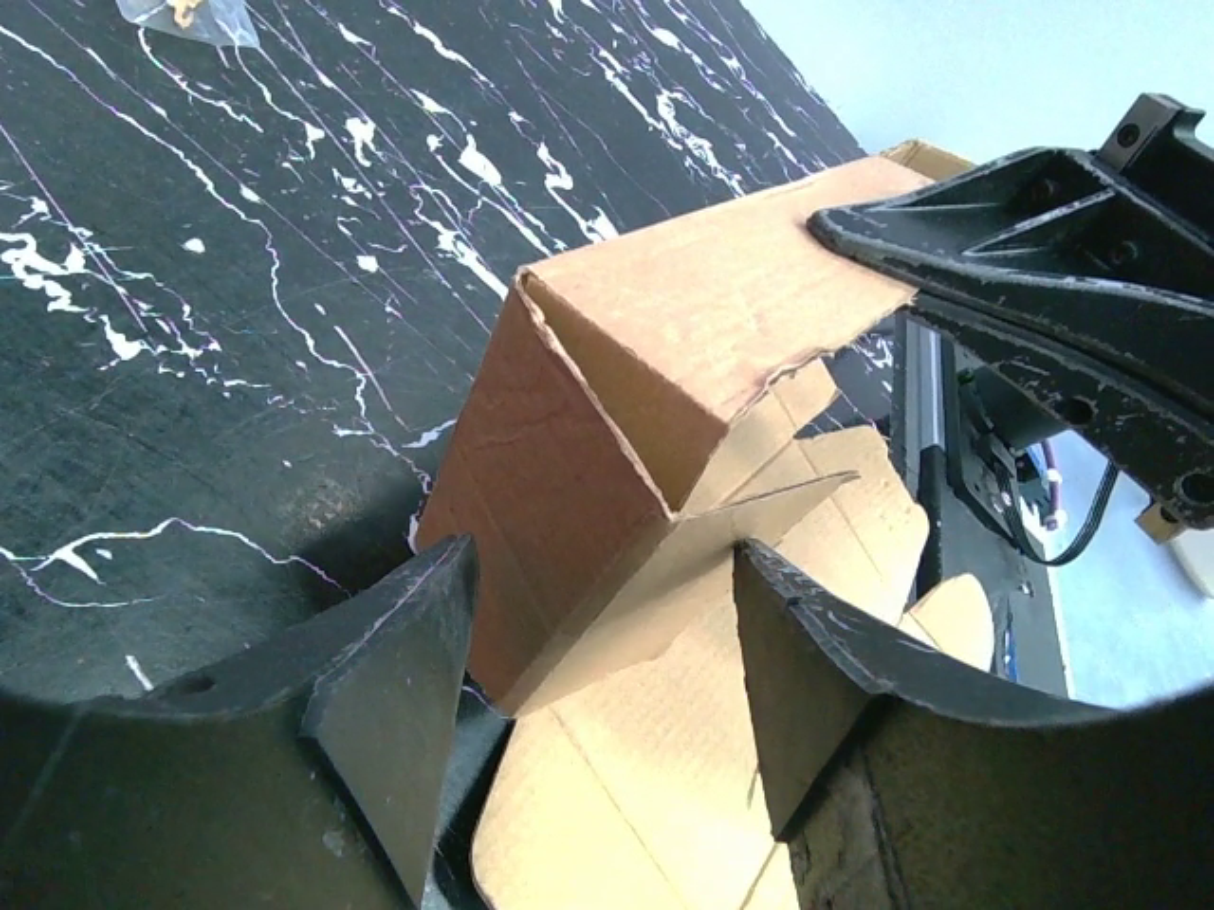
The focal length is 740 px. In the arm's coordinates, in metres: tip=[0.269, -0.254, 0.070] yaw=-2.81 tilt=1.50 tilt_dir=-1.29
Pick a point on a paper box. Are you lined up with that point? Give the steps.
Paper box: at (647, 387)
Spot straight below the gripper: (600, 557)
Error right in the picture: about -0.015 m (measured parallel to the ground, though from here the point appears right of the landing spot)
Error up in the picture: about 0.015 m
Picture right, in the arm's axes = (cos(yaw), sin(yaw)) = (cos(-2.81), sin(-2.81)) = (-0.946, -0.326)
Picture up, in the arm's axes = (-sin(yaw), cos(yaw)) = (0.326, -0.946)
Move = error right * picture right + error up * picture up = -0.015 * (-0.946, -0.326) + 0.015 * (0.326, -0.946) = (0.019, -0.009) m
Target = tip + move = (0.269, -0.254) + (0.019, -0.009) = (0.288, -0.263) m
Distance to move = sqrt(0.019^2 + (-0.009)^2) = 0.021 m
Lined up (within 0.02 m)? 0.021 >= 0.02, so no
